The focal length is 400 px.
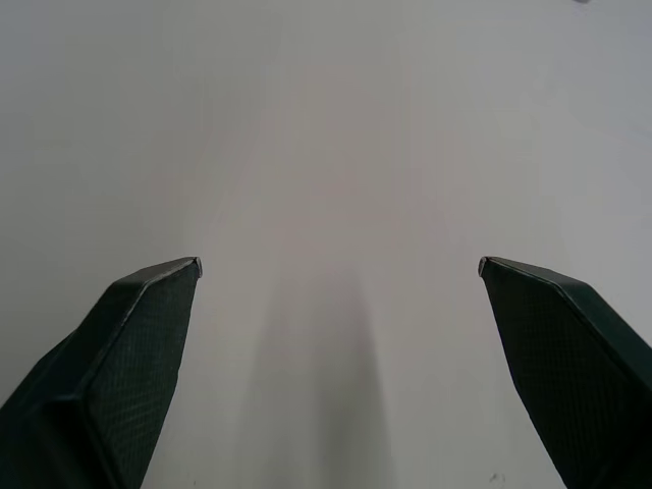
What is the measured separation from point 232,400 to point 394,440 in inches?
2.03

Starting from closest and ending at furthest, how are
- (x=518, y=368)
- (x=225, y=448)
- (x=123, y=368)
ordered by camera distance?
(x=123, y=368)
(x=518, y=368)
(x=225, y=448)

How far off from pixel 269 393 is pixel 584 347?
0.089 m

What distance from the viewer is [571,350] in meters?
0.066

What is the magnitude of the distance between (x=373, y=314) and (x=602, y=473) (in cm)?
9.2

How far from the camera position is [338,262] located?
0.157 meters

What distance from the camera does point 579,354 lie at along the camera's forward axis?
64mm

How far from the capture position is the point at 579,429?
0.209 ft

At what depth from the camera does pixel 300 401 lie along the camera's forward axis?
12.6 cm

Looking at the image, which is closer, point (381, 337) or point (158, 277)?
point (158, 277)

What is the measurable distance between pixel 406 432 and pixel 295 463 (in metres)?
0.036

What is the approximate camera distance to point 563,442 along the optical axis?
0.219 feet

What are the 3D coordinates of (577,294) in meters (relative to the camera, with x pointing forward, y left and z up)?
(0.068, -0.043, -0.009)

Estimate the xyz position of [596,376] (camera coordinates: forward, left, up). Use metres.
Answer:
(0.060, -0.042, -0.020)

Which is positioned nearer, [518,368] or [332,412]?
[518,368]

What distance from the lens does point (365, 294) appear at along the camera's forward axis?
0.151m

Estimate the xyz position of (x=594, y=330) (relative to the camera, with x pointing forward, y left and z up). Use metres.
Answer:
(0.061, -0.042, -0.014)

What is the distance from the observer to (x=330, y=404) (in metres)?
0.127

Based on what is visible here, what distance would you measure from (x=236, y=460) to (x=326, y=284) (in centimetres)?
6.5

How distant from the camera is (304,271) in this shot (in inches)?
5.94

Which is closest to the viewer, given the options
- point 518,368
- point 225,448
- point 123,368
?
point 123,368

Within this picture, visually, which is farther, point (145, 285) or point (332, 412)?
point (332, 412)
